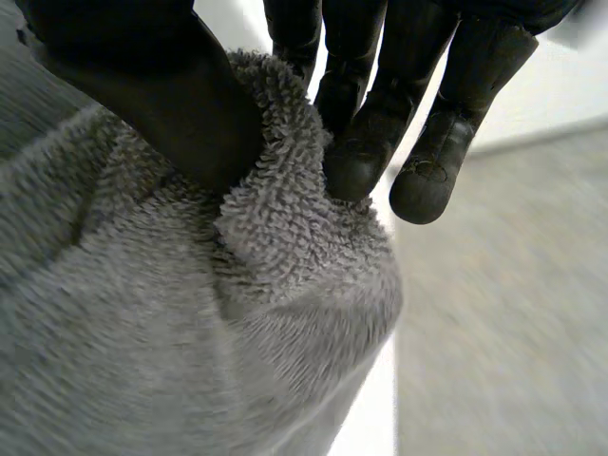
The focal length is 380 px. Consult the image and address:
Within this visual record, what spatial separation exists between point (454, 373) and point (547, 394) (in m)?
0.123

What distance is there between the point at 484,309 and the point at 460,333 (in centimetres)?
5.7

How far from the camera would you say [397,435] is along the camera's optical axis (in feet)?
1.878

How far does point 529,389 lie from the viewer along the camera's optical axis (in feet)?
1.732

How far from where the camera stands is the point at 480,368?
57.1 centimetres

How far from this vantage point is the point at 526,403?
0.521m

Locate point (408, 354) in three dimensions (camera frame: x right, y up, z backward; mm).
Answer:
(183, -220, -632)

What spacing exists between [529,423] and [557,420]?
33 mm

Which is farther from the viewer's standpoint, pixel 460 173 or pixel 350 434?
pixel 460 173

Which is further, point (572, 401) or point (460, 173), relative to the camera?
point (460, 173)

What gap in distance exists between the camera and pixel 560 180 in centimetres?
67.4

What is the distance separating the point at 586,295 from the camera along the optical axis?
1.828 ft

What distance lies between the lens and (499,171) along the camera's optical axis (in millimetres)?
746

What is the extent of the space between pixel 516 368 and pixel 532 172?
0.372m

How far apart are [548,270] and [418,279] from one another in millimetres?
209

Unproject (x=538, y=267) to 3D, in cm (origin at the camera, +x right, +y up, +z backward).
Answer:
(39.1, -7.0, -61.2)

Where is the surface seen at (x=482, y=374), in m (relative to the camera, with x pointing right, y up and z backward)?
(0.276, -0.228, -0.565)

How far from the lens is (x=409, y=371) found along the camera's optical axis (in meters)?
0.616

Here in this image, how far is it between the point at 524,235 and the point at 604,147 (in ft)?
0.725

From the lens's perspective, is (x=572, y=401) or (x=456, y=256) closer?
(x=572, y=401)

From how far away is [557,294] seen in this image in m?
0.577
